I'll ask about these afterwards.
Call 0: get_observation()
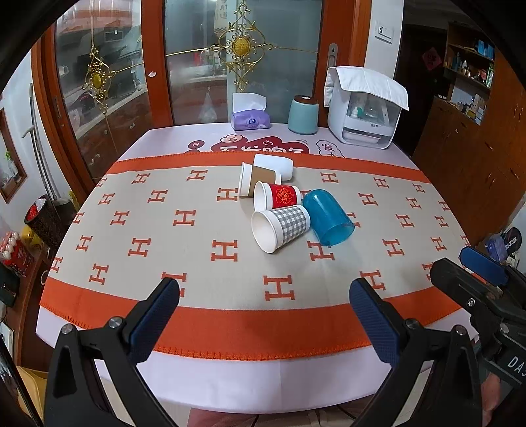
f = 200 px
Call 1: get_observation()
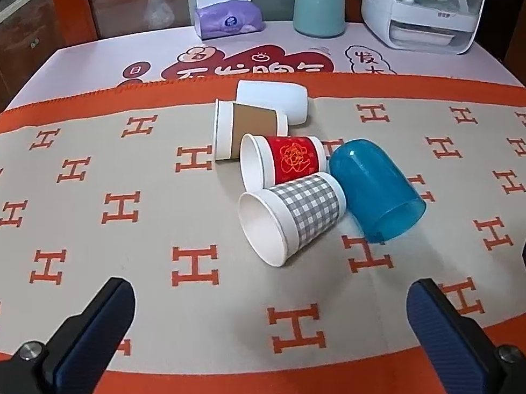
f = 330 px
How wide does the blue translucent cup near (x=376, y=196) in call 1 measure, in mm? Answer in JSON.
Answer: {"estimate_mm": 65}
